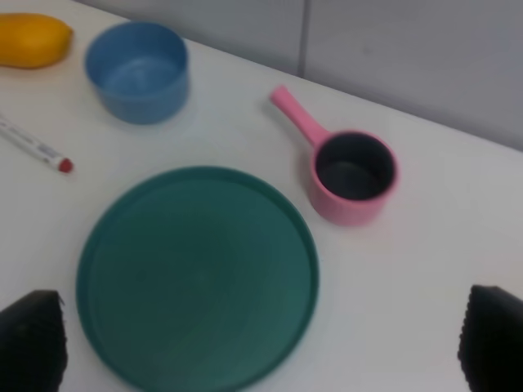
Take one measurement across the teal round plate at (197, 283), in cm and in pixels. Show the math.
Physical span ≈ 22.6 cm
Edge pixels: (77, 279), (318, 279)
Span in pixels = 318 − 77 = 241 px
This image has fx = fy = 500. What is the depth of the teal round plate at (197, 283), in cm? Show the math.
Depth = focal length × physical span / span in pixels = 500 × 22.6 / 241 = 46.9 cm
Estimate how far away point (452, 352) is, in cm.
46.8
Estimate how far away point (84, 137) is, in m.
0.559
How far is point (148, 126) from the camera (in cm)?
57.4
